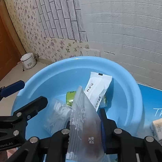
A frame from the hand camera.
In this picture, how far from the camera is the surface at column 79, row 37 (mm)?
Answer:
859 millimetres
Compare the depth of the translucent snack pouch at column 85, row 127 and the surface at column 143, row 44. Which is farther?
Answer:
the surface at column 143, row 44
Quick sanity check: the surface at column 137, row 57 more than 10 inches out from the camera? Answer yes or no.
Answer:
yes
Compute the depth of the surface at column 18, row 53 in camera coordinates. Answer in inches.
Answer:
74.9 inches
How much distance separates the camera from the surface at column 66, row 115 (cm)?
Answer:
21.0 centimetres
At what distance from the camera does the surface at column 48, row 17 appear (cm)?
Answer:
89.5 centimetres
